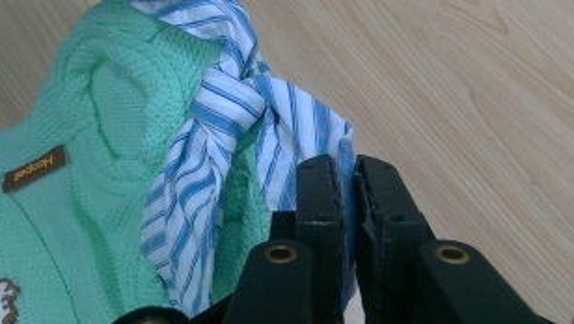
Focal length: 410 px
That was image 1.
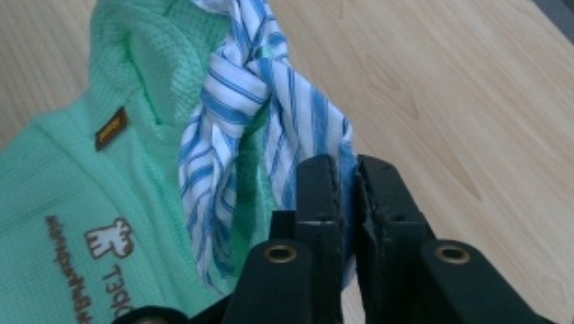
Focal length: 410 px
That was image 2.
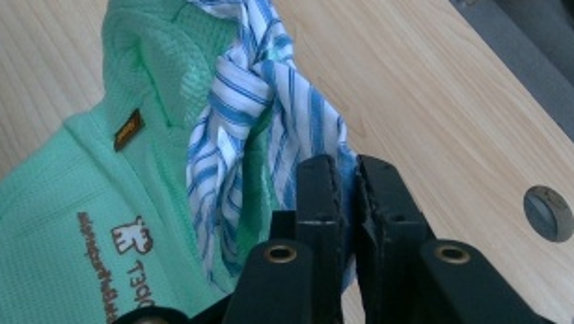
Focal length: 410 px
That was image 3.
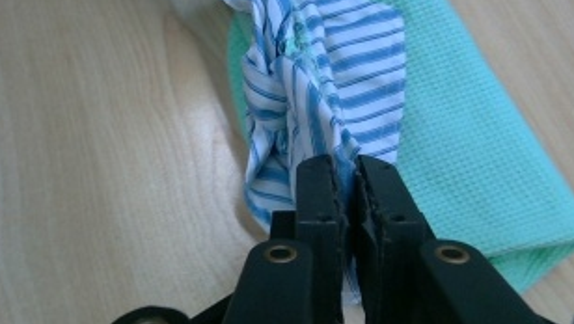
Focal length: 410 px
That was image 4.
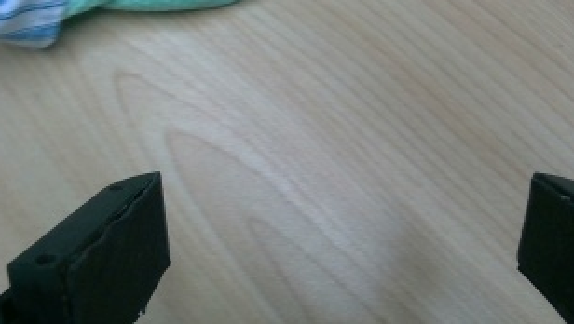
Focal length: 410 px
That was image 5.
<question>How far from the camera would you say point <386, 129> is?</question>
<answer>13.9 centimeters</answer>
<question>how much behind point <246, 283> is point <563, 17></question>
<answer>3.8 centimeters</answer>
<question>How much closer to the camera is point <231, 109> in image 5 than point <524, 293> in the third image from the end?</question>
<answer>14.6 centimeters</answer>
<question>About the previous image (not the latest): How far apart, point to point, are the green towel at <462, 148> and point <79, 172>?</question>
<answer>13.9 centimeters</answer>
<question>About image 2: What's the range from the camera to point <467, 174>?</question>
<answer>27.6 centimeters</answer>
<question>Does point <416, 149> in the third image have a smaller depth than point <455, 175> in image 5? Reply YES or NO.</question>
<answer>NO</answer>
